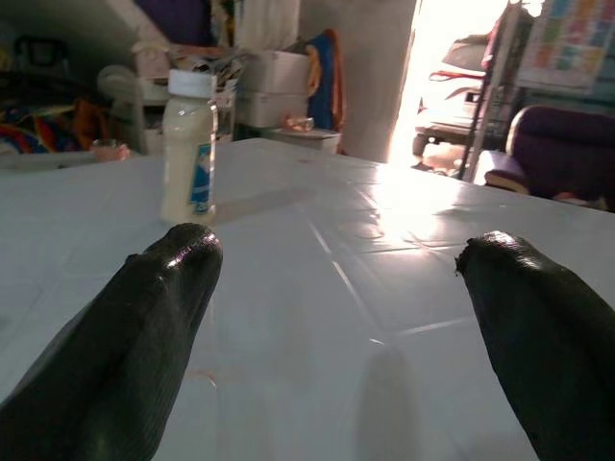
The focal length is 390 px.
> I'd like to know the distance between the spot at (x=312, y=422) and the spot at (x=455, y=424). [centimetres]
7.1
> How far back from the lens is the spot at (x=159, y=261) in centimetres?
7.7
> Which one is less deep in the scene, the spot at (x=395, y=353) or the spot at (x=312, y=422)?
spot at (x=312, y=422)
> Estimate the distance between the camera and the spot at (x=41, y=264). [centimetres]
28.4
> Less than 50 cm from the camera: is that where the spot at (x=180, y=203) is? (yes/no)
yes
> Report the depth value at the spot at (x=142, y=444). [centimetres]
6.5
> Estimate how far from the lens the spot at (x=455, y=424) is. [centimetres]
19.2
